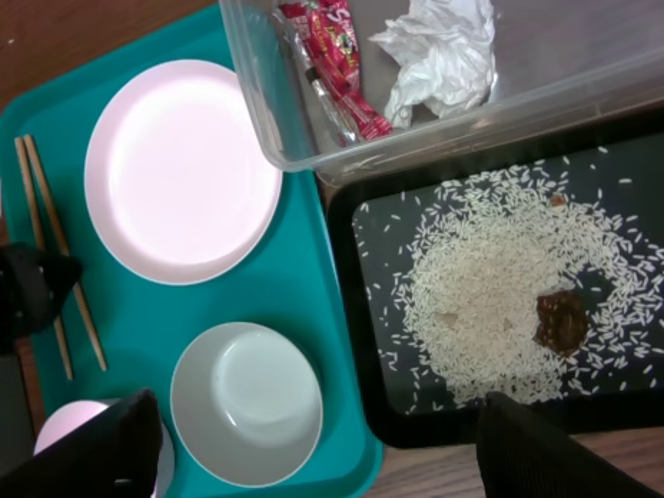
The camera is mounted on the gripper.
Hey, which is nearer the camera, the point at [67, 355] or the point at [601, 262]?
The point at [601, 262]

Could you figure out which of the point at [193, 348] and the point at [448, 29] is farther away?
The point at [193, 348]

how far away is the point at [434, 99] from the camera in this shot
~30.3 cm

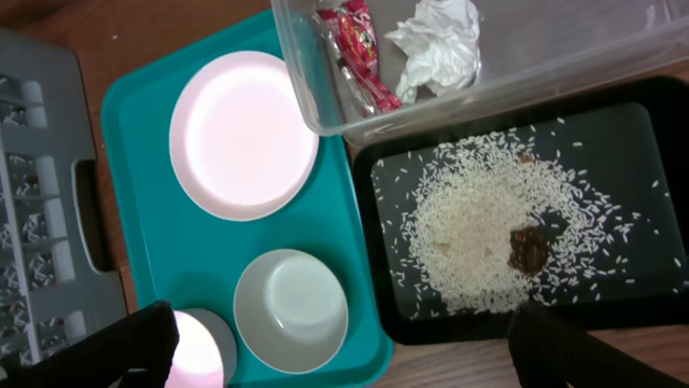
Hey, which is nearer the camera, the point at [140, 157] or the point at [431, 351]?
The point at [431, 351]

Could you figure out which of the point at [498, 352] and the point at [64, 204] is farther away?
The point at [64, 204]

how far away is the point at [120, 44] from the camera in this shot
~46.5 cm

